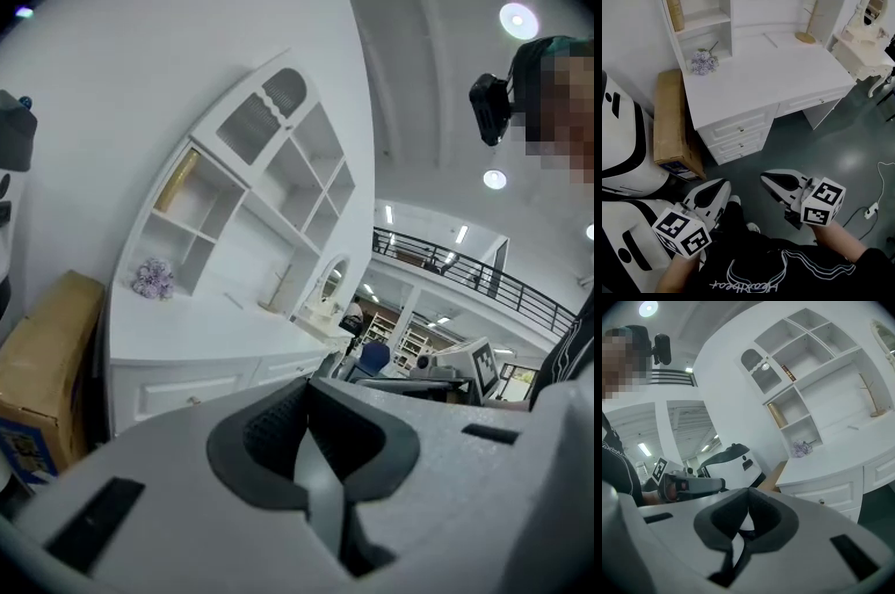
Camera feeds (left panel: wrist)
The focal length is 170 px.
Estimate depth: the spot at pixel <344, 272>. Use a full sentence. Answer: Seen from the camera, the spot at pixel <344, 272> lies at a depth of 2187 mm.
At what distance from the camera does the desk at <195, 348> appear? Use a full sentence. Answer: Looking through the camera, the desk at <195, 348> is about 380 mm away.
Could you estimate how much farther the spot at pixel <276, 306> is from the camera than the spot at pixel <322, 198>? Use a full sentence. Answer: The spot at pixel <276, 306> is farther from the camera than the spot at pixel <322, 198> by 227 mm.
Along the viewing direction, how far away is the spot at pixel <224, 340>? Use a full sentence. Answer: The spot at pixel <224, 340> appears at a camera distance of 497 mm.
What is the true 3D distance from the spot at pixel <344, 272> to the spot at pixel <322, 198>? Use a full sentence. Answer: Taking depth into account, the spot at pixel <344, 272> and the spot at pixel <322, 198> are 1279 mm apart.
